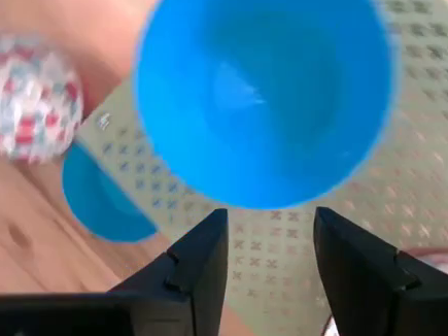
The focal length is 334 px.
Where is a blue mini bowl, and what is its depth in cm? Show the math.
Pixel: (262, 82)
Opposite edges: (137, 93), (391, 93)
Span in the image = 391 - 137 = 254 px
True span ~ 11.2 cm
Depth = focal length * true span / span in the image = 334 * 11.2 / 254 = 14.7 cm
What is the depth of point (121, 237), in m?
0.34
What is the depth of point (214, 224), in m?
0.09
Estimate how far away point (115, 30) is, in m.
0.35
